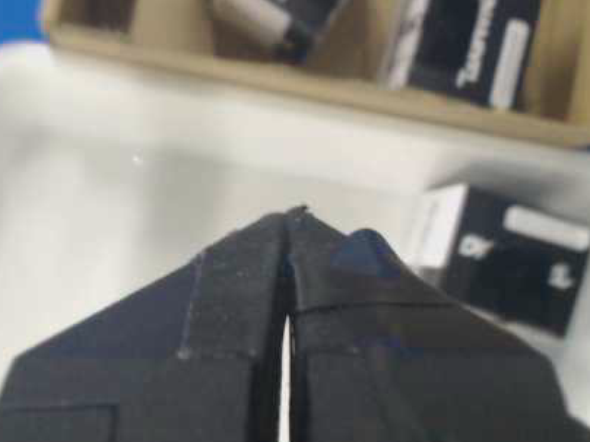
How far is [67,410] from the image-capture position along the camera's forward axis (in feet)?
0.260

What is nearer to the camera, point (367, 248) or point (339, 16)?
point (367, 248)

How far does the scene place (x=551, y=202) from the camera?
1.352ft

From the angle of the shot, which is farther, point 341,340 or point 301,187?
point 301,187

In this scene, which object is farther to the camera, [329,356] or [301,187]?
[301,187]

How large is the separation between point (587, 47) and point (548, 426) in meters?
0.340

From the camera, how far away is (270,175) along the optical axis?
0.411m

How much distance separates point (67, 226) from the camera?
397 millimetres

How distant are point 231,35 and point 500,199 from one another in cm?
13.6

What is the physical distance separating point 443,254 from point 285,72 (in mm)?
92

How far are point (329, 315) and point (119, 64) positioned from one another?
0.282 metres

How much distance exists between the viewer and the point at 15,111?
1.255ft

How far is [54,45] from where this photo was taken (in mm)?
357

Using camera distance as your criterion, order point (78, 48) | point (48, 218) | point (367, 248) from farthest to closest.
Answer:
point (48, 218) > point (78, 48) > point (367, 248)

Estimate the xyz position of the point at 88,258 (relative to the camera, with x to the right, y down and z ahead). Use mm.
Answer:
(-87, 16, 398)

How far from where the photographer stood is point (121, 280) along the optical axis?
0.400 metres

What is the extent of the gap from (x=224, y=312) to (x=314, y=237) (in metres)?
0.036

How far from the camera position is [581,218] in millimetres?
411

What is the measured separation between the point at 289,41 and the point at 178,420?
31.9 cm

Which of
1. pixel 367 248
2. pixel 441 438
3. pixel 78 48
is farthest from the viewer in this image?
pixel 78 48

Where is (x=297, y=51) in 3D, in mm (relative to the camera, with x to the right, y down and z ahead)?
(1, -70, 390)

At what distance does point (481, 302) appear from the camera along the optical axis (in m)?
0.367

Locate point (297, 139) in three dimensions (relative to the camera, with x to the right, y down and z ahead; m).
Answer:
(0.001, -0.034, 0.392)
